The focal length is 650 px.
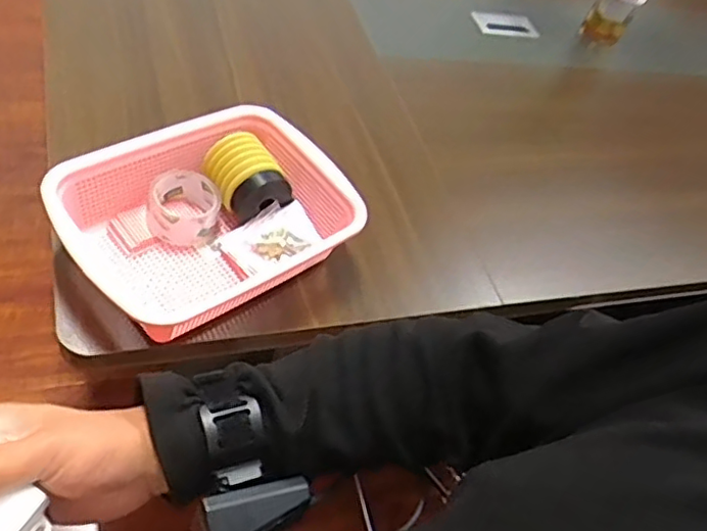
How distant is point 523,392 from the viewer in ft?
1.180

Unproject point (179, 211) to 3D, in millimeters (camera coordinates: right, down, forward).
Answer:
(-236, -73, 878)

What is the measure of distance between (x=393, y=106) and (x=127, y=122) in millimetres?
453

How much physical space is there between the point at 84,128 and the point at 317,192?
0.346m

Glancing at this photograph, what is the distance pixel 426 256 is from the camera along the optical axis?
0.945m

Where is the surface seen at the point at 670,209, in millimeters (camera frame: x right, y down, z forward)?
(628, -110, 1283)

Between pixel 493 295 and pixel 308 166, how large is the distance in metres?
0.321

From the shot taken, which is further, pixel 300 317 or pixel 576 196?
pixel 576 196

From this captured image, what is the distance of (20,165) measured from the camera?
1.662 meters

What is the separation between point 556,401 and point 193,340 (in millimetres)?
516

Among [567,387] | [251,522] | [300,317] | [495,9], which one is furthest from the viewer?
[495,9]

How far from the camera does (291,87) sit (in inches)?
42.80

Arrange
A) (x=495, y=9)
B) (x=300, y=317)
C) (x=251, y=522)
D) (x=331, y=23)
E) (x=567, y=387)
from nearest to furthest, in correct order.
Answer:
(x=567, y=387) < (x=251, y=522) < (x=300, y=317) < (x=331, y=23) < (x=495, y=9)

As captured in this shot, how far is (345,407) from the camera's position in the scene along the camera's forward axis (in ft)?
1.312

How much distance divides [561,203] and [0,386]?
3.847ft

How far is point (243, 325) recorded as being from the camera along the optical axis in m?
0.782

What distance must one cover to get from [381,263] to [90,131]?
1.470 ft

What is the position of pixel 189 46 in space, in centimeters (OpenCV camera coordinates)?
(-27.9, -37.2, 110.1)

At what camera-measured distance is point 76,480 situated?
343 mm

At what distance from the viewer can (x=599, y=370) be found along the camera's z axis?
1.089 feet

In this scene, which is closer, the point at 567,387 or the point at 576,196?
the point at 567,387

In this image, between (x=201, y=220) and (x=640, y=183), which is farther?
(x=640, y=183)

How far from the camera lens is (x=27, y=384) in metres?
1.361
